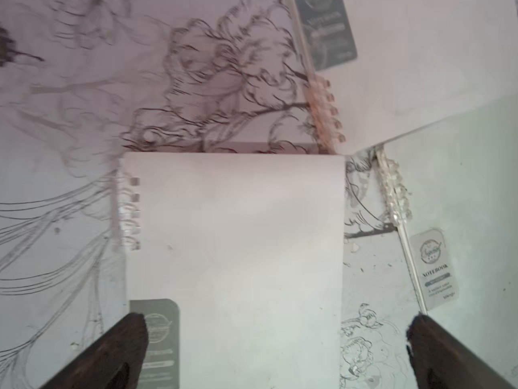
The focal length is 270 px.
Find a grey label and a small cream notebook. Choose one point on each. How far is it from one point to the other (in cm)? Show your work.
Grey label: at (159, 377), depth ~ 18.4 cm
Small cream notebook: at (231, 224), depth ~ 19.0 cm
Gap in the image plane ~ 10.8 cm
Depth gap = 19.0 - 18.4 = 0.6 cm
Total distance = sqrt(gap in the image plane**2 + depth gap**2) = sqrt(10.8**2 + 0.6**2) = 10.8 cm
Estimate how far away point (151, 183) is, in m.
0.18
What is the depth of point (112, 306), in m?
0.18
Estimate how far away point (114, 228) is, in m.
0.18
